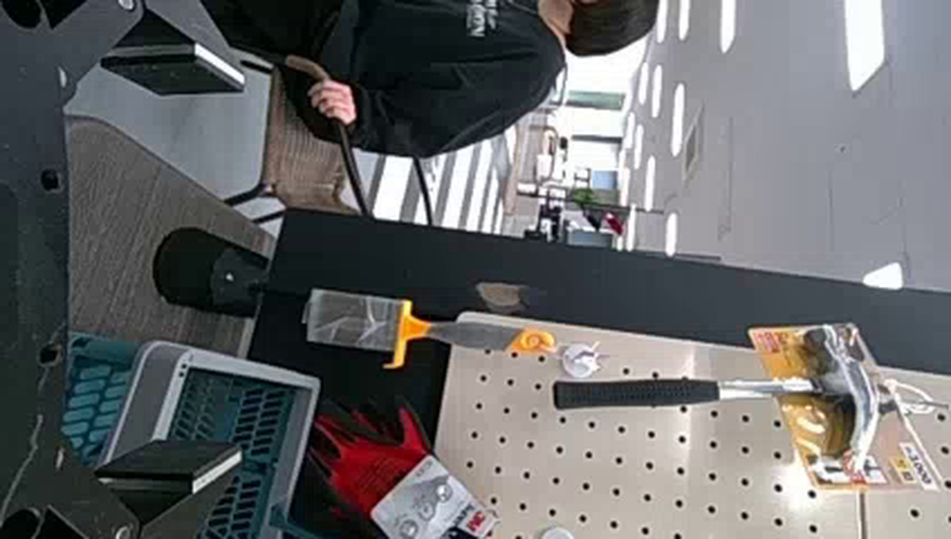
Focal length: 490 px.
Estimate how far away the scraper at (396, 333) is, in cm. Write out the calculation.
Real size ≈ 23.6 cm
Opposite edges: (305, 322), (544, 352)
Size in the image = √((544 - 305)² + (352 - 322)²) = 241 px
Distance from the camera = focal length · real size / size in the image = 490 · 23.6 / 241 = 48.0 cm
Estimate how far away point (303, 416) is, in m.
0.47
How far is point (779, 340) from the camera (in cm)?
41.9
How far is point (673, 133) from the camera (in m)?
4.27
